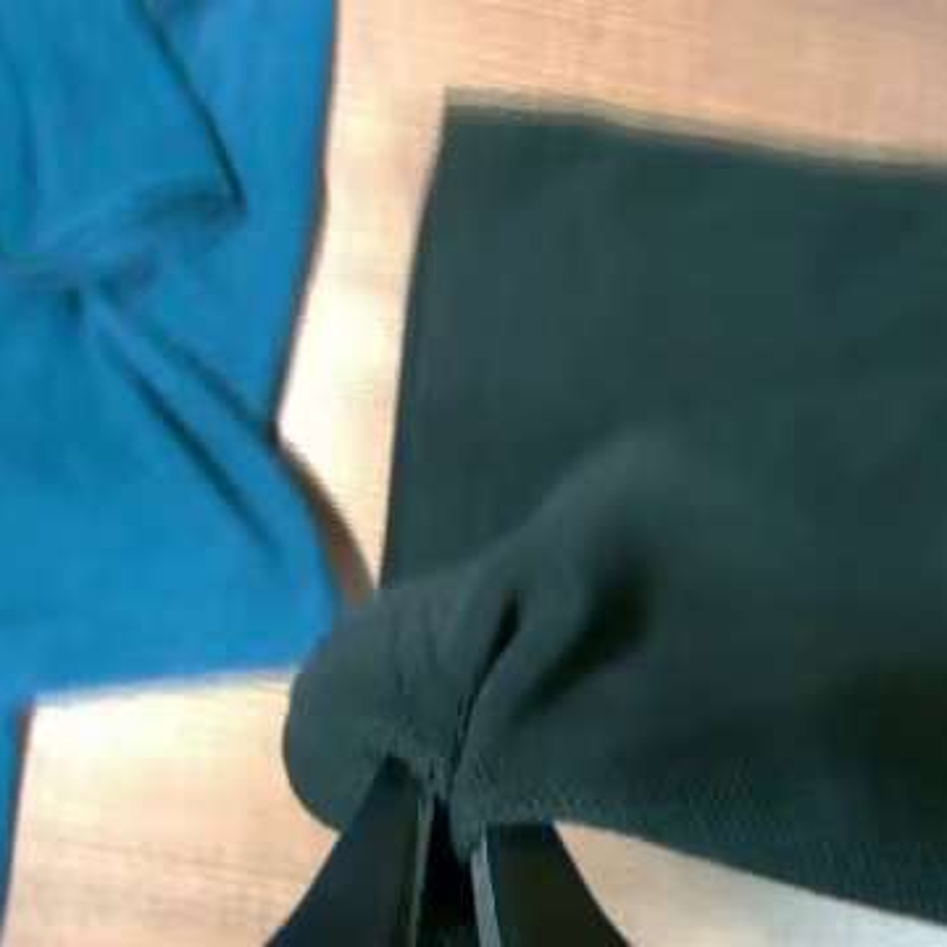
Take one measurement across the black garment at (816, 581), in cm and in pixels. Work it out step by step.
True span ≈ 24.9 cm
Edge pixels: (788, 881), (857, 166)
Span in the image = √((857 - 788)² + (881 - 166)²) = 718 px
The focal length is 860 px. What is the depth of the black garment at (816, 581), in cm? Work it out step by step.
Depth = focal length × true span / span in the image = 860 × 24.9 / 718 = 29.8 cm
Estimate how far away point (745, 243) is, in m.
0.302
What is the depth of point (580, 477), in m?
0.292
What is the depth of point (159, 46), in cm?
28.2
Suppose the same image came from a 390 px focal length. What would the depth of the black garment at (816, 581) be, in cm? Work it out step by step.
Depth = focal length × true span / span in the image = 390 × 24.9 / 718 = 13.5 cm
